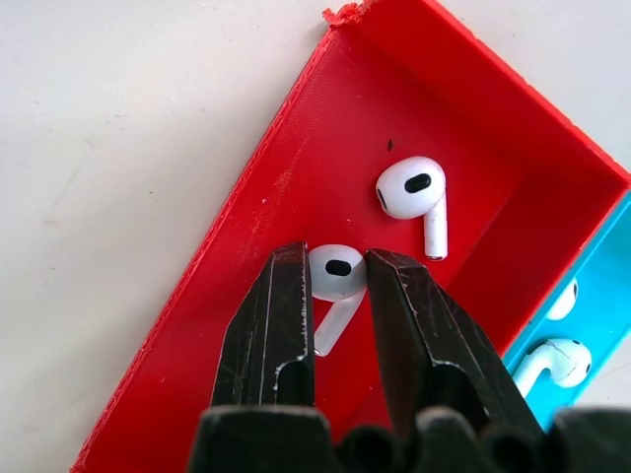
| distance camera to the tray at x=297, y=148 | 4.0 in |
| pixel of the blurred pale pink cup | Not in view |
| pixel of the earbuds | x=340, y=278 |
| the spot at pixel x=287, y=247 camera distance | 4.1 in |
